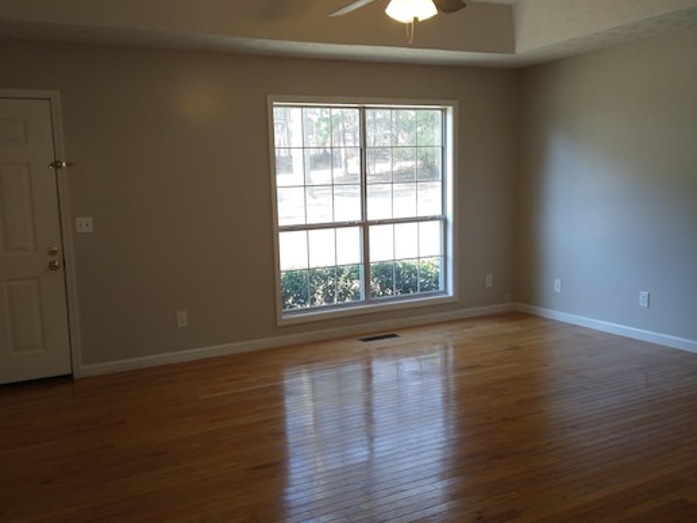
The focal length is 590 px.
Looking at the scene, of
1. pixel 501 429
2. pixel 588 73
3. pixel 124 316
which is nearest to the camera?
pixel 501 429

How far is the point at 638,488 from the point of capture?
2658 millimetres

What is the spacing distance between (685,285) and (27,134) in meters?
5.03

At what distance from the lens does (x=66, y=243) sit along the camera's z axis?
4.26m

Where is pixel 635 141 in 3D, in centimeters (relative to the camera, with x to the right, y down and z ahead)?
(236, -99, 496)

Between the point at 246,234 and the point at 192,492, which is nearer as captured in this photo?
the point at 192,492

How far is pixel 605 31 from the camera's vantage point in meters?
4.49

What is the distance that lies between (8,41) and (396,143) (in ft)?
10.7

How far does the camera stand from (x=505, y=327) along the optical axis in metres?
5.60

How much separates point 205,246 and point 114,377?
48.2 inches

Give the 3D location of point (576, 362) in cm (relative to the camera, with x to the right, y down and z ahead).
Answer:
(170, 76, 449)

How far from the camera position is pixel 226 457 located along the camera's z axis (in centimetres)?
303

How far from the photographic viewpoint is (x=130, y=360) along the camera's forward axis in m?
4.55

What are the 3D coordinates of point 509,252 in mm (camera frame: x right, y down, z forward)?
(1688, -98, 6263)

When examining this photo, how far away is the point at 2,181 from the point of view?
4031mm

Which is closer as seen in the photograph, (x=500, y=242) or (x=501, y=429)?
(x=501, y=429)

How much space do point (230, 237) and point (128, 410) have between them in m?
1.66

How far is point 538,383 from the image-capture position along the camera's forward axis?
406 cm

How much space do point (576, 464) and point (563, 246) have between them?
3206mm

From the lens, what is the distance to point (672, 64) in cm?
461

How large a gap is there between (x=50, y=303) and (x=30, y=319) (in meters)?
0.18

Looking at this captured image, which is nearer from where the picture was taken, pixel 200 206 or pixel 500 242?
pixel 200 206

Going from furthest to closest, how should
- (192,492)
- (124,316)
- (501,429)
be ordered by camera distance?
(124,316) → (501,429) → (192,492)
